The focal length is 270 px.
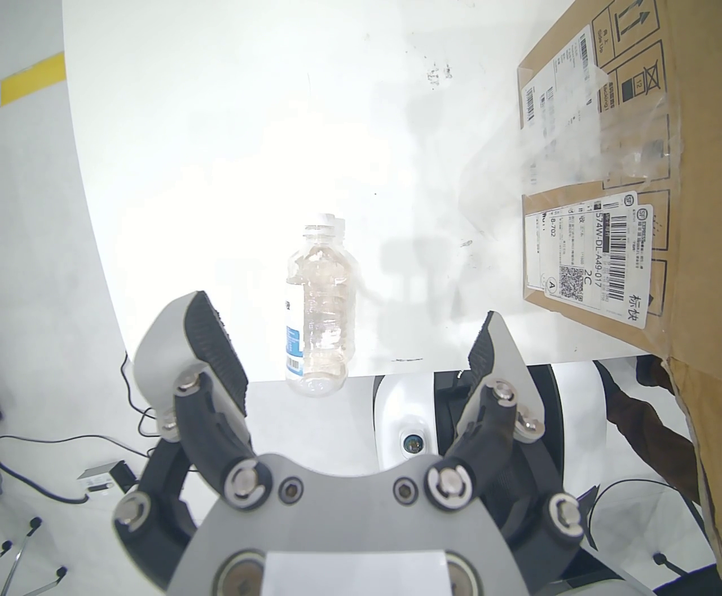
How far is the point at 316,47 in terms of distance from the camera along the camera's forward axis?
0.26m

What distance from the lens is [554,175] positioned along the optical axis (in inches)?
8.87

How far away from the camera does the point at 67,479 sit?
3.924ft

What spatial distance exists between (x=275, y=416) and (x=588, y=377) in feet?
3.31

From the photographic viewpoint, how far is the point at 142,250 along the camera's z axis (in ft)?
1.04

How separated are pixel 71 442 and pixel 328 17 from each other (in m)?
1.84

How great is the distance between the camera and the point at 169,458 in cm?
7.7

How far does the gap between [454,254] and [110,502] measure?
1.82 m

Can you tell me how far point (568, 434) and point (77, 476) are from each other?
202.0 cm

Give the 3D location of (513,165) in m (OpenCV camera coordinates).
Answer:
(0.166, -0.138, 0.268)

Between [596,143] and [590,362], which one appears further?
[590,362]

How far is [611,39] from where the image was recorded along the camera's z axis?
0.14 metres

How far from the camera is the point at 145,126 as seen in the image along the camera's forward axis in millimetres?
286

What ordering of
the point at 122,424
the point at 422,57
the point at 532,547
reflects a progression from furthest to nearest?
1. the point at 122,424
2. the point at 422,57
3. the point at 532,547

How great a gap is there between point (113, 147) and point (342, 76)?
27.4cm

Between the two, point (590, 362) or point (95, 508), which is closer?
point (590, 362)

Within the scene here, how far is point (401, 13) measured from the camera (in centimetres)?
24.5

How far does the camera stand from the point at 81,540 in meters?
1.27

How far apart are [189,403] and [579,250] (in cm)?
26.7

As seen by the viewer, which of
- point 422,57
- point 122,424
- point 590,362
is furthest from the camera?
point 122,424

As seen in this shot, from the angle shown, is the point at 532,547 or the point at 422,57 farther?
the point at 422,57

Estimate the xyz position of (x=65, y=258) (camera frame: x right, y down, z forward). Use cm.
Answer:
(-114.5, -16.9, 100.5)

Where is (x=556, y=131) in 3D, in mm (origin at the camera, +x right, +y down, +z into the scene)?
(174, -144, 216)
